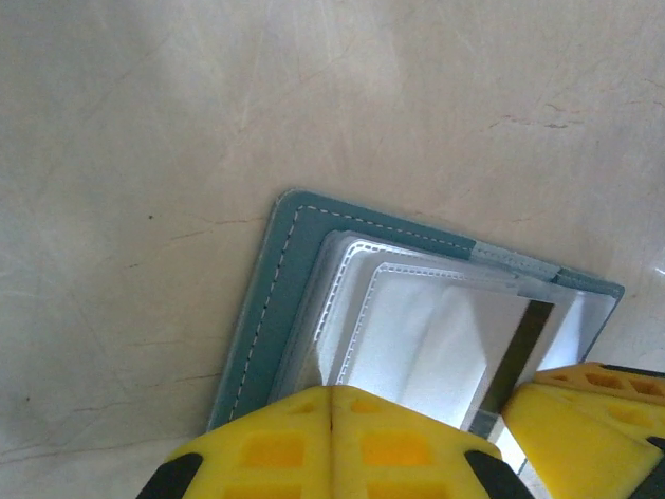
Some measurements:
Q1. What's the range from the camera to pixel 150,396?
A1. The camera is 8.1 cm from pixel 150,396.

Q2. What's the range from the camera to pixel 554,414?
A2. The camera is 12.3 cm from pixel 554,414.

Q3. What's the range from the camera to pixel 182,312?
A3. The camera is 7.7 cm from pixel 182,312.

Q4. What's the range from the camera to pixel 404,457?
A4. The camera is 7.0 cm from pixel 404,457.

